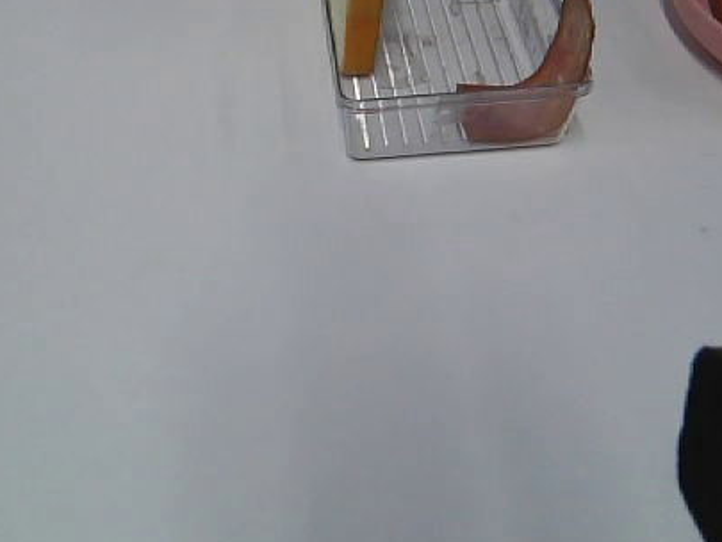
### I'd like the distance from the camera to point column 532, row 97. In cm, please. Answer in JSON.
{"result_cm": 46.2}

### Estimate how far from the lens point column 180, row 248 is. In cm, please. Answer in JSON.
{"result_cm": 44.6}

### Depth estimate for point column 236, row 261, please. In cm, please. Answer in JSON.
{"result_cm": 44.2}

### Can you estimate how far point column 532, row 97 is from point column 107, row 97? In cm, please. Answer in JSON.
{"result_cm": 24.3}

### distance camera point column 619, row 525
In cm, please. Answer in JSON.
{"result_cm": 37.4}

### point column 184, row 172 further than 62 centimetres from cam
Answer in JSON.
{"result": false}

